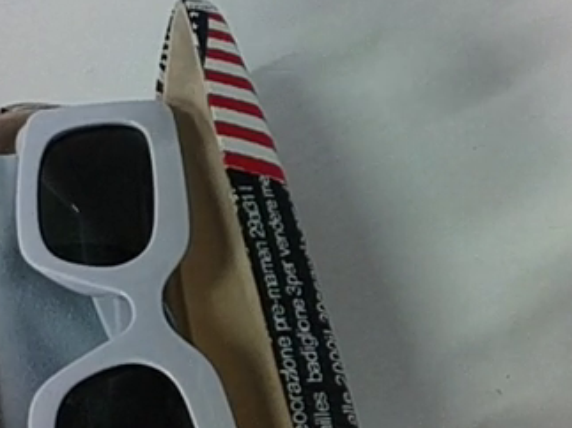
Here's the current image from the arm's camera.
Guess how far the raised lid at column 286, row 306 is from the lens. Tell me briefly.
The distance from the camera to the raised lid at column 286, row 306 is 96 millimeters.
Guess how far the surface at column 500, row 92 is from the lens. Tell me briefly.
The distance from the camera to the surface at column 500, row 92 is 182 millimeters.
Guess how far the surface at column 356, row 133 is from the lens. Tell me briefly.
The distance from the camera to the surface at column 356, row 133 is 188 millimeters.
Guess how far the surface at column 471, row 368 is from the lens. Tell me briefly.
The distance from the camera to the surface at column 471, row 368 is 148 millimeters.
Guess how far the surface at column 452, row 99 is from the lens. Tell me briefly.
The distance from the camera to the surface at column 452, row 99 is 185 millimeters.
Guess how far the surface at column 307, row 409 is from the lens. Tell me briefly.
The distance from the camera to the surface at column 307, row 409 is 88 millimeters.
